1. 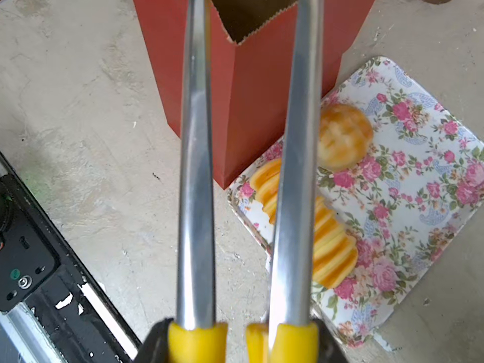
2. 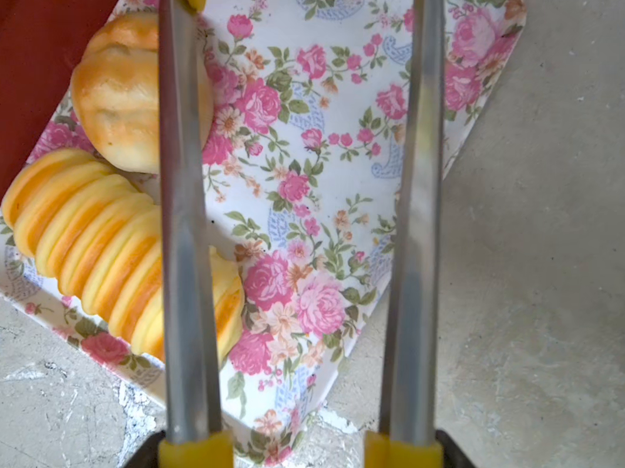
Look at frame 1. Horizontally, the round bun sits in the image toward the right.
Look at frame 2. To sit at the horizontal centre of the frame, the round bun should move right.
